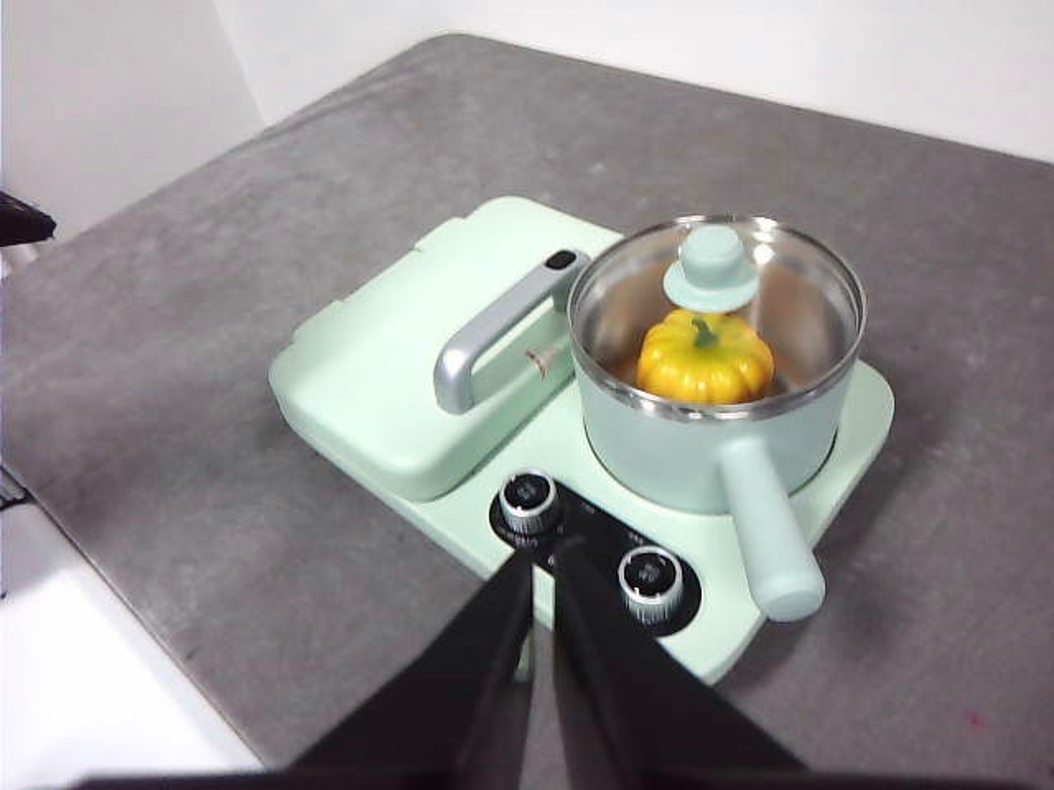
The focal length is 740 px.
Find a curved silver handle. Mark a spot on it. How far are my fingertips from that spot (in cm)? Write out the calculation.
Where the fingertips would meet: at (546, 571), depth ≈ 12.3 cm
Curved silver handle: at (550, 278), depth ≈ 47.0 cm
Forward = object depth - fingertip depth = 47.0 - 12.3 = 34.7 cm
Right of the fingertips ≈ 0.6 cm
Down from the fingertips ≈ -10.2 cm
Total distance = √(forward² + right² + down²) = √(34.7² + 0.6² + (-10.2)²) = 36.2 cm
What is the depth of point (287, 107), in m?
1.529
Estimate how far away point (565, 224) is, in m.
0.566
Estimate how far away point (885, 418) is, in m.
0.451
